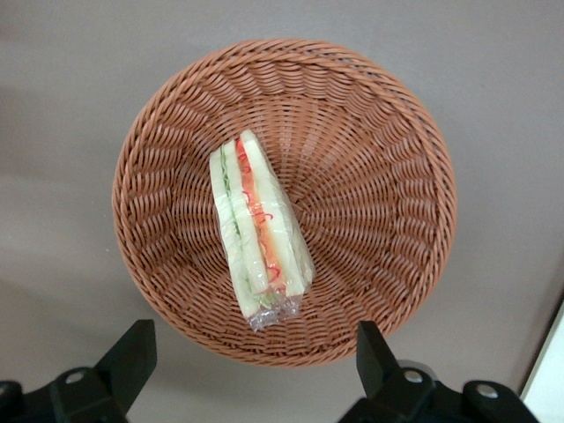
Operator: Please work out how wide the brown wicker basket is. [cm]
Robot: About 28.7 cm
